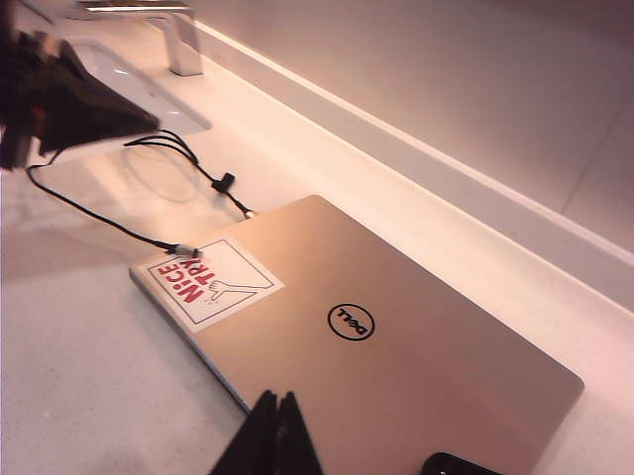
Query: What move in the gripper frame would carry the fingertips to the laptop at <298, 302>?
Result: Left 0.017 meters; down 0.170 meters; forward 0.238 meters
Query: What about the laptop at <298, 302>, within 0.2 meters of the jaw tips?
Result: No
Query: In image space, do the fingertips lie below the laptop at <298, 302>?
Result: Yes
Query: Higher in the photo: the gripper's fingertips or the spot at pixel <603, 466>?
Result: The gripper's fingertips
